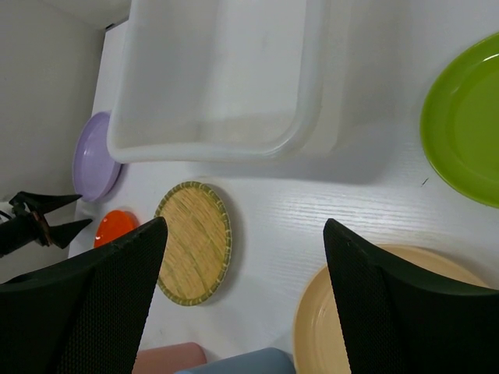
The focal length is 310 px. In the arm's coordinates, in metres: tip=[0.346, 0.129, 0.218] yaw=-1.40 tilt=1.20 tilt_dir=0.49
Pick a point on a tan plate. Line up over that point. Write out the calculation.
Tan plate: pixel (320, 348)
Spot straight below the gripper: (378, 237)
Offset right in the picture ≈ -0.067 m
Offset up in the picture ≈ -0.114 m
Picture right, in the arm's axes = (cos(yaw), sin(yaw)) = (cos(-1.40), sin(-1.40)) = (0.170, -0.985)
Picture up, in the arm's axes = (-sin(yaw), cos(yaw)) = (0.985, 0.170)
Move = offset right · picture right + offset up · picture up = -0.067 · (0.170, -0.985) + (-0.114) · (0.985, 0.170) = (-0.124, 0.047) m
Goal = tip + move = (0.346, 0.129) + (-0.124, 0.047) = (0.222, 0.176) m
Distance to move = √((-0.124)² + 0.047²) = 0.133 m
Lined up already (within 0.02 m)? 0.133 ≥ 0.02, so no
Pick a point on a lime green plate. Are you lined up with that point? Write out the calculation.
Lime green plate: pixel (460, 116)
Spot straight below the gripper: (378, 237)
Offset right in the picture ≈ 0.082 m
Offset up in the picture ≈ 0.104 m
Picture right, in the arm's axes = (cos(yaw), sin(yaw)) = (cos(-1.40), sin(-1.40)) = (0.170, -0.985)
Picture up, in the arm's axes = (-sin(yaw), cos(yaw)) = (0.985, 0.170)
Move = offset right · picture right + offset up · picture up = 0.082 · (0.170, -0.985) + 0.104 · (0.985, 0.170) = (0.116, -0.063) m
Goal = tip + move = (0.346, 0.129) + (0.116, -0.063) = (0.462, 0.066) m
Distance to move = √(0.116² + (-0.063)²) = 0.132 m
Lined up (within 0.02 m)? 0.132 ≥ 0.02, so no
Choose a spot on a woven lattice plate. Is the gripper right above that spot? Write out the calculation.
Woven lattice plate: pixel (196, 259)
Spot straight below the gripper: (378, 237)
Offset right in the picture ≈ -0.256 m
Offset up in the picture ≈ -0.026 m
Picture right, in the arm's axes = (cos(yaw), sin(yaw)) = (cos(-1.40), sin(-1.40)) = (0.170, -0.985)
Picture up, in the arm's axes = (-sin(yaw), cos(yaw)) = (0.985, 0.170)
Move = offset right · picture right + offset up · picture up = -0.256 · (0.170, -0.985) + (-0.026) · (0.985, 0.170) = (-0.069, 0.248) m
Goal = tip + move = (0.346, 0.129) + (-0.069, 0.248) = (0.277, 0.377) m
Distance to move = √((-0.069)² + 0.248²) = 0.257 m
Lined up (within 0.02 m)? 0.257 ≥ 0.02, so no
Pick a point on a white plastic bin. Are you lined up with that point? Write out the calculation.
White plastic bin: pixel (224, 77)
Spot straight below the gripper: (378, 237)
Offset right in the picture ≈ -0.208 m
Offset up in the picture ≈ 0.246 m
Picture right, in the arm's axes = (cos(yaw), sin(yaw)) = (cos(-1.40), sin(-1.40)) = (0.170, -0.985)
Picture up, in the arm's axes = (-sin(yaw), cos(yaw)) = (0.985, 0.170)
Move = offset right · picture right + offset up · picture up = -0.208 · (0.170, -0.985) + 0.246 · (0.985, 0.170) = (0.207, 0.247) m
Goal = tip + move = (0.346, 0.129) + (0.207, 0.247) = (0.553, 0.376) m
Distance to move = √(0.207² + 0.247²) = 0.322 m
Lined up (within 0.02 m)? 0.322 ≥ 0.02, so no
